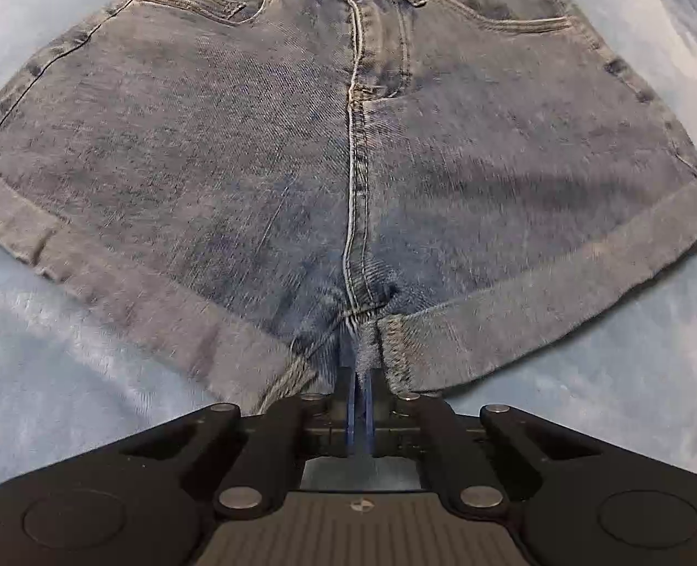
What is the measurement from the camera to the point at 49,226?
0.542 ft

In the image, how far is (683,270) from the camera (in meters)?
0.186

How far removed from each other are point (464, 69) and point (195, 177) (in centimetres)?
16.5

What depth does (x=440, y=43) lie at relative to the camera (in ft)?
0.728

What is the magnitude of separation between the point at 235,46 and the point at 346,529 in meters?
0.251

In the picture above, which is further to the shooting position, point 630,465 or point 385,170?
point 385,170

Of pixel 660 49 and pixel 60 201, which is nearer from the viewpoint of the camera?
pixel 60 201

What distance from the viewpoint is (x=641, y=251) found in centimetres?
17.5

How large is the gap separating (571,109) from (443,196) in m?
0.112

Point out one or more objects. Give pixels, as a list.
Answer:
- blue blanket (34,367)

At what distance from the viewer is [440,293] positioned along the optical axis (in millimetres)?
164

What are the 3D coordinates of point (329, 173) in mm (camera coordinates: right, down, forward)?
(-9, -51, 184)

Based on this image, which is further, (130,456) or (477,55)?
(477,55)

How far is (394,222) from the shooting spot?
17.5 centimetres

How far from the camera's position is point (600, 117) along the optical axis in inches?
7.84

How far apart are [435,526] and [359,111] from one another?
19.2 centimetres

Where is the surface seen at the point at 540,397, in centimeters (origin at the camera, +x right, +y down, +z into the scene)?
(8.5, 5.1, 16.2)

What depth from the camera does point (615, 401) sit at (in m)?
0.166
